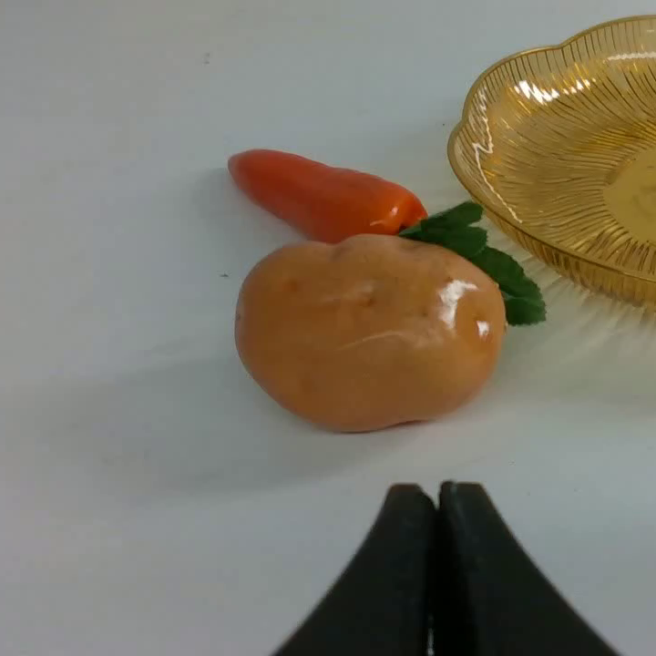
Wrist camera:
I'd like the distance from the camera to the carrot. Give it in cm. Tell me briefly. The carrot sits about 35.2 centimeters away.
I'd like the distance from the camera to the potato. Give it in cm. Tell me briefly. The potato sits about 25.6 centimeters away.
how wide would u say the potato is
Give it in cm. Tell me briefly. 9.0 centimeters wide.
